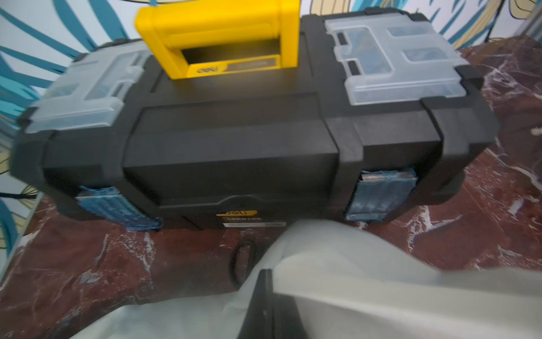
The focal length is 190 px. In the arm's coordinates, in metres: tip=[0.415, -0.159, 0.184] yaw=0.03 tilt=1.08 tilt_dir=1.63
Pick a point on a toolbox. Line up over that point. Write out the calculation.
Toolbox: pixel (349, 136)
Spot straight below the gripper: (280, 296)
Offset right in the picture ~ 0.055 m
Offset up in the picture ~ 0.081 m
Picture right, in the arm's axes = (cos(yaw), sin(yaw)) = (cos(0.03), sin(0.03)) = (1.000, 0.030)
Picture up, in the arm's axes = (-sin(yaw), cos(yaw)) = (-0.030, 1.000)
Move = offset right * picture right + offset up * picture up = 0.055 * (1.000, 0.030) + 0.081 * (-0.030, 1.000) = (0.053, 0.083) m
Goal = tip + move = (0.415, -0.159) + (0.053, 0.083) = (0.468, -0.076) m
Distance to move = sqrt(0.053**2 + 0.083**2) = 0.098 m
Lined up before moving (within 0.02 m)? 0.098 >= 0.02, so no
